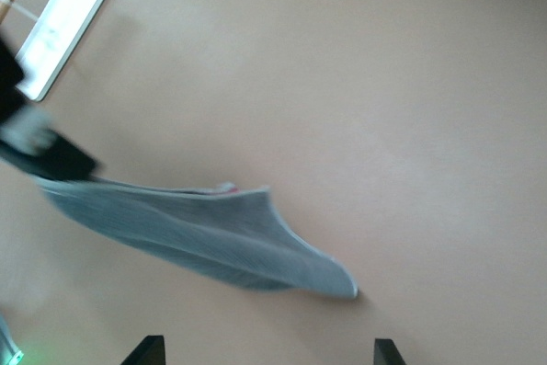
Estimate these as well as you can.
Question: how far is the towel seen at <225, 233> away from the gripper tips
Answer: 0.317 m

